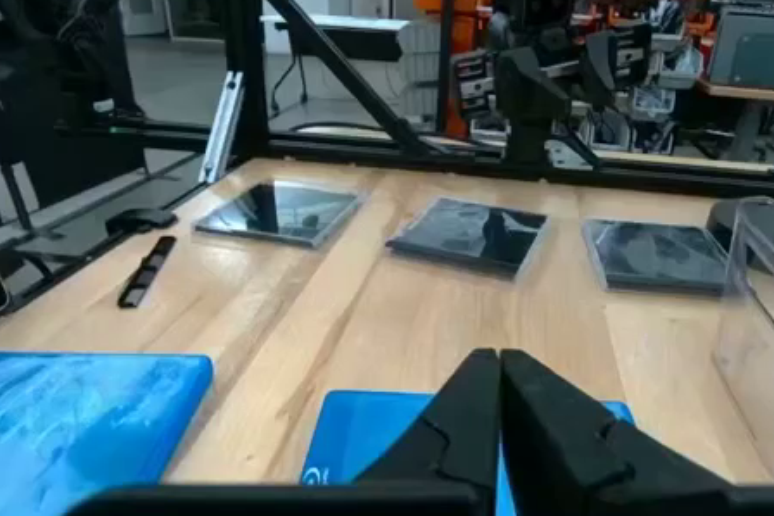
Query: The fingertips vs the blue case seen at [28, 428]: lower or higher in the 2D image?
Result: higher
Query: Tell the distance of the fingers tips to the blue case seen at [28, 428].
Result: 10.6 inches
